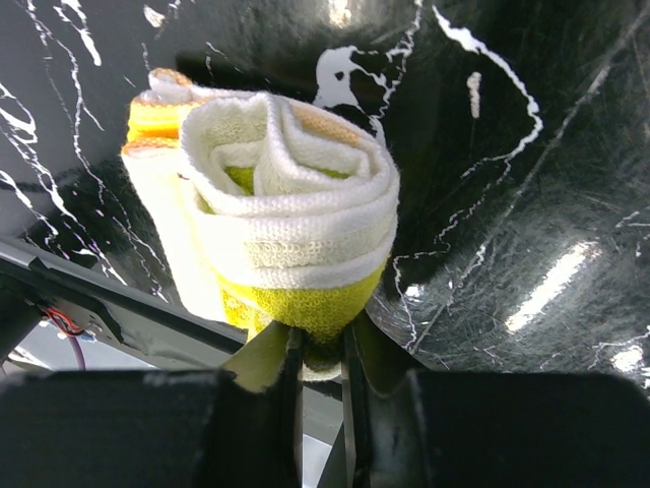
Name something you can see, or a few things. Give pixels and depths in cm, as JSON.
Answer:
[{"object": "yellow towel", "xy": [295, 193], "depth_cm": 9.6}]

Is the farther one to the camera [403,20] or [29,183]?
[29,183]

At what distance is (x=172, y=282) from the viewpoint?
243 mm

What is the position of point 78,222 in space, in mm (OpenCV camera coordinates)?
(-146, -15, 230)

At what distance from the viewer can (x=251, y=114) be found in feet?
0.33

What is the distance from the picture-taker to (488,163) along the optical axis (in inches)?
4.20

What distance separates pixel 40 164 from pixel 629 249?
0.25 metres

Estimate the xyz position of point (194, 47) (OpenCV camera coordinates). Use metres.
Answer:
(-0.039, -0.058, 0.114)

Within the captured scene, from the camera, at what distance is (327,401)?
0.960 ft

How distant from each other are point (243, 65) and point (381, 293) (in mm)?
102

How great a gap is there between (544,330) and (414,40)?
115 mm

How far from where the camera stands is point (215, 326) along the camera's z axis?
0.952 ft

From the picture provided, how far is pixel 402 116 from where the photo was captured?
10.6 centimetres

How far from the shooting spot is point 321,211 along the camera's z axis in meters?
0.09

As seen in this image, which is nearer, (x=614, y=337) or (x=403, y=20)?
(x=403, y=20)

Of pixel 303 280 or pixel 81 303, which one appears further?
pixel 81 303

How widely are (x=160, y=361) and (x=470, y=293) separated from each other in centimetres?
32.5

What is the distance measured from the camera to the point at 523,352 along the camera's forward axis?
0.16 m
